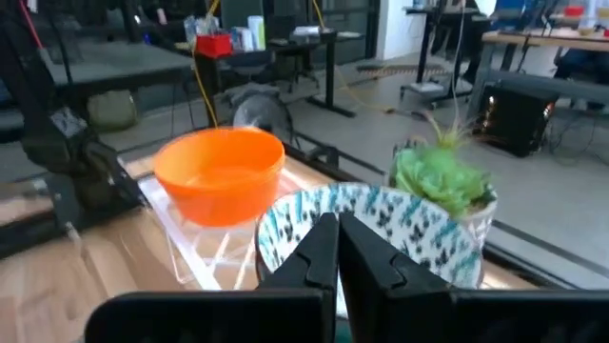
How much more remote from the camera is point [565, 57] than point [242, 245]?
215.6 cm

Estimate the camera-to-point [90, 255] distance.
45.8 cm

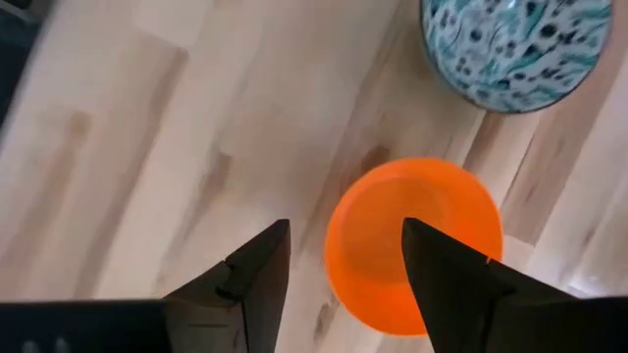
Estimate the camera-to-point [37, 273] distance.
23.1 cm

